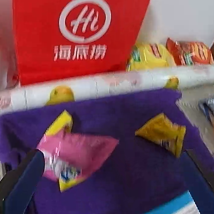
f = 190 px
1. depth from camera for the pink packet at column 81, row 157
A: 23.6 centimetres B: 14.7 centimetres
A
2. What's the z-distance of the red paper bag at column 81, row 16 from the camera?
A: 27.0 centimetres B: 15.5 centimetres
A
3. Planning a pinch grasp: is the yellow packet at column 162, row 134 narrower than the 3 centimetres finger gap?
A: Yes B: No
B
